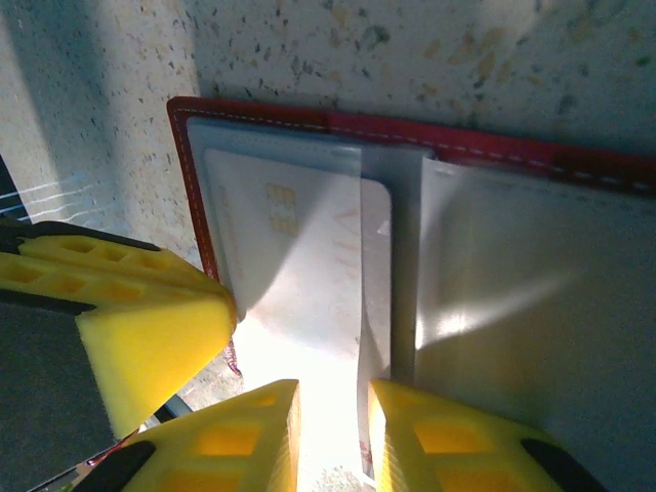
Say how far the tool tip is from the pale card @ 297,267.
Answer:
32 millimetres
